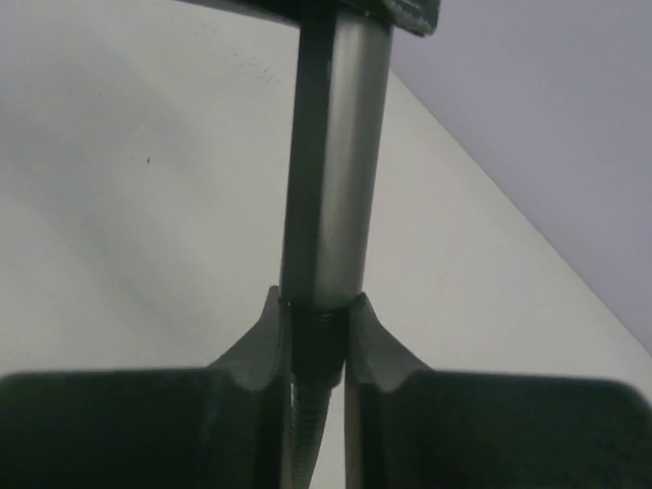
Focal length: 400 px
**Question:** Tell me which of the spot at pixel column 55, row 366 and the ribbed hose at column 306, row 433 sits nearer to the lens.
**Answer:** ribbed hose at column 306, row 433

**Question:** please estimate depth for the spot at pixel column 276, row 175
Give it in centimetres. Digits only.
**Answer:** 41.1

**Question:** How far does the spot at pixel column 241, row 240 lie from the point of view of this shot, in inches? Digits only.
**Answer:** 14.0

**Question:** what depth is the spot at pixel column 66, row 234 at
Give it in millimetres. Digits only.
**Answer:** 284

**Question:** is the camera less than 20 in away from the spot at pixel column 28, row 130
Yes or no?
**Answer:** Yes.

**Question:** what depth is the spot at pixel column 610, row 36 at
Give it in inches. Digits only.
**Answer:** 19.5

